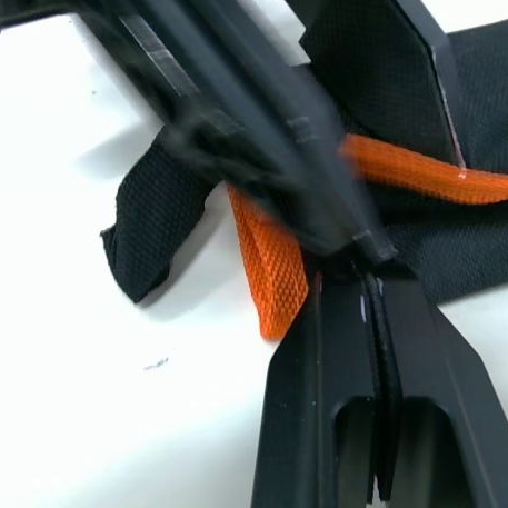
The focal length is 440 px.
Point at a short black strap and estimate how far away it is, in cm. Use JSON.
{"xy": [153, 225], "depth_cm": 10.4}
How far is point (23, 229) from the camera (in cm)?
11.3
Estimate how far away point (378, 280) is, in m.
0.08
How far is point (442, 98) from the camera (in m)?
0.09
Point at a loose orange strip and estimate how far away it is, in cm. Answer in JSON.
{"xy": [266, 275], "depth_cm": 10.0}
